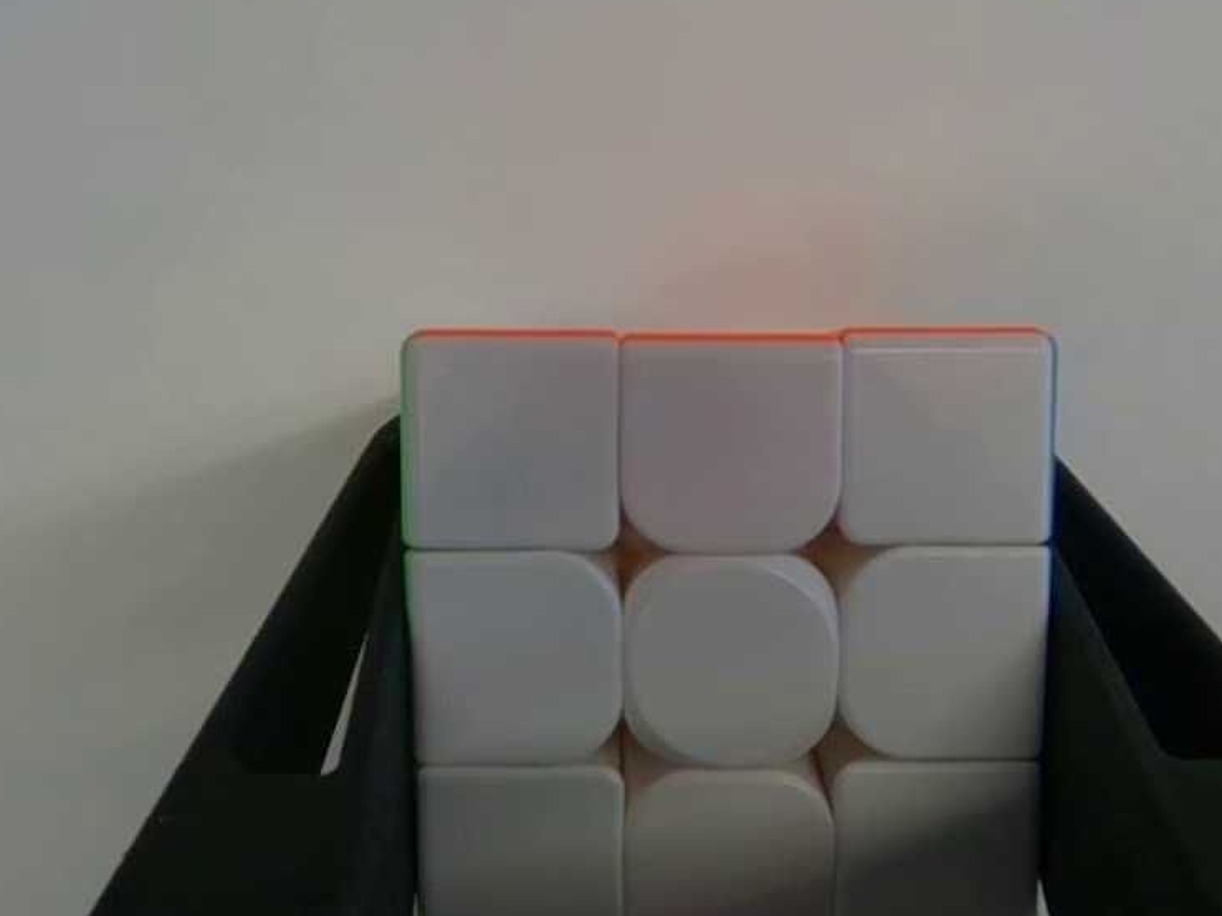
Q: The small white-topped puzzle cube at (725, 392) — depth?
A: 99 millimetres
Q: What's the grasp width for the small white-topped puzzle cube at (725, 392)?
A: 20 millimetres
